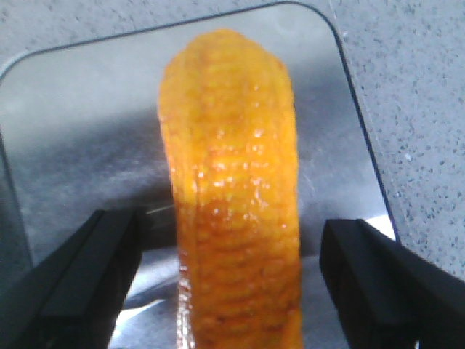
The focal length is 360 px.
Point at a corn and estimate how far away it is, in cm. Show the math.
Position in the image: (227, 116)
Opposite edges: (173, 194), (296, 186)
Size in pixels = √((296 - 173)² + (194 - 186)²) = 123 px
Real size ≈ 3.6 cm
Distance = focal length · real size / size in pixels = 360 · 3.6 / 123 = 10.5 cm
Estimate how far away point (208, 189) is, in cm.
9.5
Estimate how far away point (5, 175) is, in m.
0.133
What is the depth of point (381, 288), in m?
0.080
